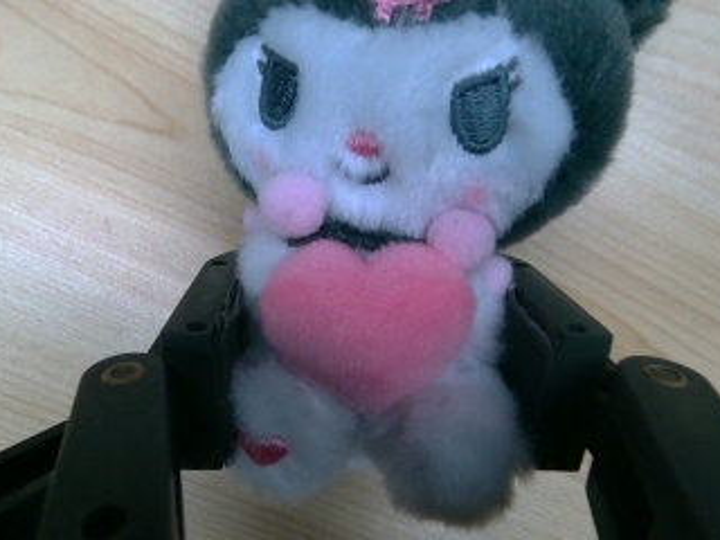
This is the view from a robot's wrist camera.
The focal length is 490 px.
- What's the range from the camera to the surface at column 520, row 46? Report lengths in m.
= 0.064
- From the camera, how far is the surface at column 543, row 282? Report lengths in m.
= 0.091
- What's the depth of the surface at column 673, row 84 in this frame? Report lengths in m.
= 0.130
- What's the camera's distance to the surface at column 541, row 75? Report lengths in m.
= 0.067
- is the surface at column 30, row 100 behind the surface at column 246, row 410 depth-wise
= Yes.
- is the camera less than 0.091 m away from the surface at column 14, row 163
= No.
